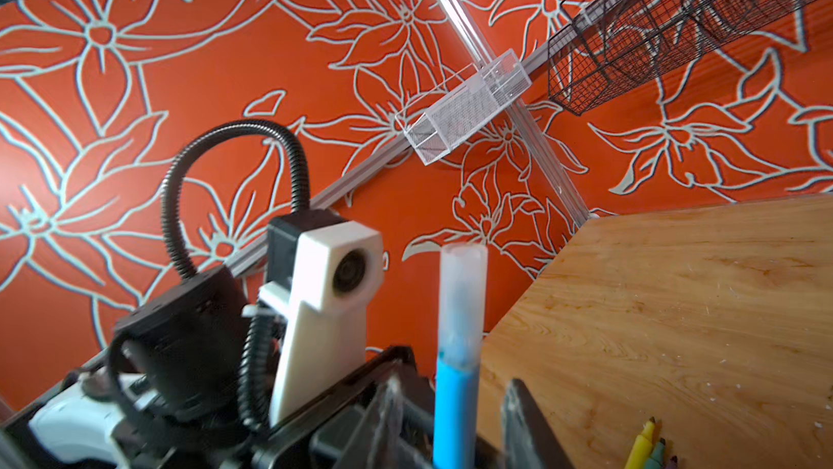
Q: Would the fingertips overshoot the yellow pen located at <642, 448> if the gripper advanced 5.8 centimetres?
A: nope
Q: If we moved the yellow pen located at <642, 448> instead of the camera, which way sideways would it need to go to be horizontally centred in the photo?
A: left
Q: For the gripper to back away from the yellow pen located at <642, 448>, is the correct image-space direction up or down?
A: up
